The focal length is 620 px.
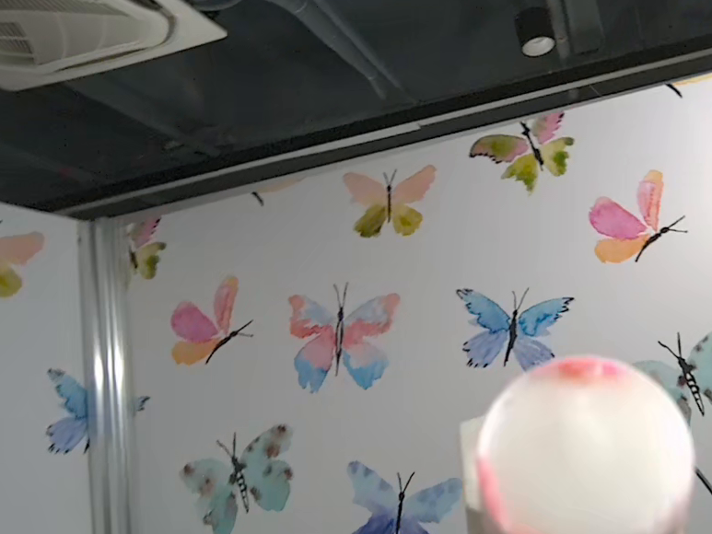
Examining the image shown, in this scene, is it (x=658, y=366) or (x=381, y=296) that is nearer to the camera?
(x=658, y=366)

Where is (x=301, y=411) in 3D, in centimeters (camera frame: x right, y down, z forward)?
(-5.1, 15.7, 80.7)

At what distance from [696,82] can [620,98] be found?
95 mm

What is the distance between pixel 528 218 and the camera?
2.351 feet

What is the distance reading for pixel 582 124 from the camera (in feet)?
2.301

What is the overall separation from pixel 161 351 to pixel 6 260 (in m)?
0.180

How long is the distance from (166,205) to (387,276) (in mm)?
309

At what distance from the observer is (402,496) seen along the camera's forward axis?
2.453 feet

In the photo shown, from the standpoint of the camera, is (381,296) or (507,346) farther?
(381,296)

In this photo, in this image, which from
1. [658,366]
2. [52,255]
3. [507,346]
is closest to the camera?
[658,366]

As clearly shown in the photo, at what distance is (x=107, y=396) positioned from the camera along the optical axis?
89.0 cm

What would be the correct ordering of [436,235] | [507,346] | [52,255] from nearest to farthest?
[507,346] → [436,235] → [52,255]

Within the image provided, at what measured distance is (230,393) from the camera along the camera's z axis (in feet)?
2.775

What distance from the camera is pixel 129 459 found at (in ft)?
2.902

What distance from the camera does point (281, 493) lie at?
807mm

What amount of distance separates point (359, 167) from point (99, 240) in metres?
0.332

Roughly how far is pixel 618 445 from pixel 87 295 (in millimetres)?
907

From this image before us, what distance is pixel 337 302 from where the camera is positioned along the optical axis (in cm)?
80.2

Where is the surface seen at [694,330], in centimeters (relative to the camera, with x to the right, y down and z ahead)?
(37.3, 7.1, 62.7)

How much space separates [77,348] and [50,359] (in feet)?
0.118

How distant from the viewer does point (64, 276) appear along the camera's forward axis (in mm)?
891

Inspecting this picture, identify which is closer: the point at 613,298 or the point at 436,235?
the point at 613,298

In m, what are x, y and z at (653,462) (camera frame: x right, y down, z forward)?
(0.030, 0.019, 0.058)
